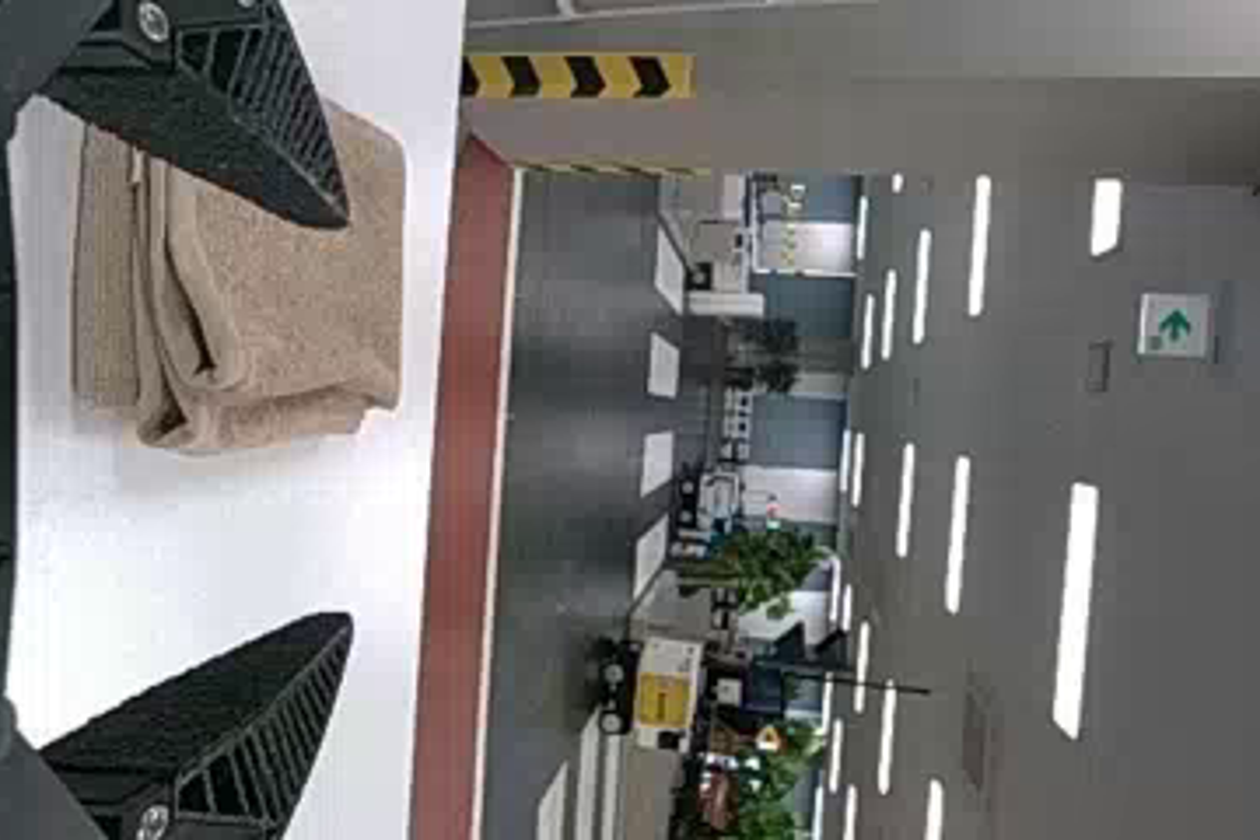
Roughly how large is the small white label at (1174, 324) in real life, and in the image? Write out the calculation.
Physical size ≈ 21.8 cm
Opposite edges: (1174, 295), (1174, 355)
Size in pixels = 355 - 295 = 60 px
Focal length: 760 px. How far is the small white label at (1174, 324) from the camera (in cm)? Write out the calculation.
Depth = focal length * physical size / size in pixels = 760 * 21.8 / 60 = 276.1 cm
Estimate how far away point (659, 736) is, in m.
5.35
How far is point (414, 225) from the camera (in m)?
0.59
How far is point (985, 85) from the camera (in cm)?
202.0
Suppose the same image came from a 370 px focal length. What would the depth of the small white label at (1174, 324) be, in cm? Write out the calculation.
Depth = focal length * physical size / size in pixels = 370 * 21.8 / 60 = 134.4 cm
